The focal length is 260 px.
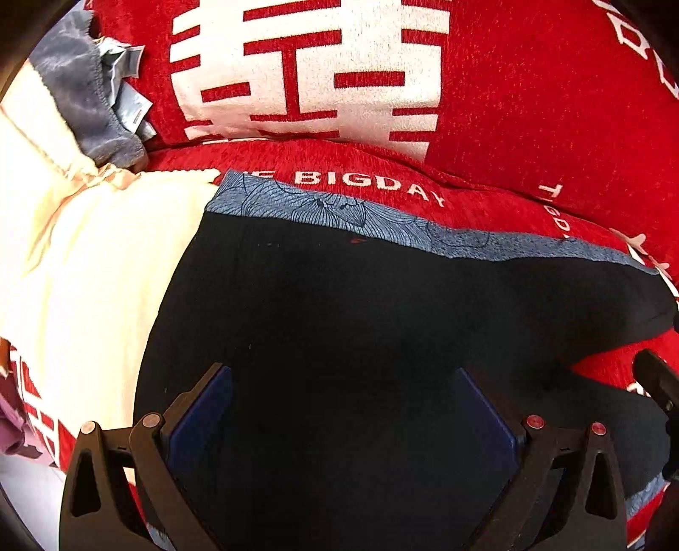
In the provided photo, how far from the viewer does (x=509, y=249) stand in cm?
23.3

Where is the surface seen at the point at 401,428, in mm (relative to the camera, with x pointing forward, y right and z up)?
(133, 34, -81)

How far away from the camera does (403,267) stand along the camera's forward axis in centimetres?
20.7

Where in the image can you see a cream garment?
(77, 271)

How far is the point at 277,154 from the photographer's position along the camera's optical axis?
0.983 ft

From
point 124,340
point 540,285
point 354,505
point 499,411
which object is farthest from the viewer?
point 540,285

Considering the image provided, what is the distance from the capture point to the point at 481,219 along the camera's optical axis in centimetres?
28.7

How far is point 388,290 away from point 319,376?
0.264 ft

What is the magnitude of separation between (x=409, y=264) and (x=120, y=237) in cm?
28.9

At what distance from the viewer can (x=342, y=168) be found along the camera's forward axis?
29.0 centimetres

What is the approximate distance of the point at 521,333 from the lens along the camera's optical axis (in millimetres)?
168

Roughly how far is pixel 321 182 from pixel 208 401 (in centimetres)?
24.5

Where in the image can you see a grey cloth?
(80, 101)

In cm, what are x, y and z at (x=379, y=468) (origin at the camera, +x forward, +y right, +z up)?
(12.0, 2.1, -10.0)

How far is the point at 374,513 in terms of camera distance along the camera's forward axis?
10.6 centimetres

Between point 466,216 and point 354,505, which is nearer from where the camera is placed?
point 354,505

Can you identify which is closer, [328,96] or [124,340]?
[124,340]

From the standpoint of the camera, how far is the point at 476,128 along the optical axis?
0.244m

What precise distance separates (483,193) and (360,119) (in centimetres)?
19.5
